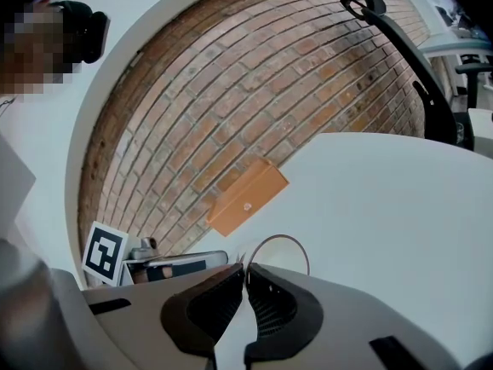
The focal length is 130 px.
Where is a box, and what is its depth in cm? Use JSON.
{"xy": [262, 181], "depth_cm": 31.2}
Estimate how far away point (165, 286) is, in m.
0.064
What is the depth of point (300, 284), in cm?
7.0
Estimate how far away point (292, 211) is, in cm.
24.5
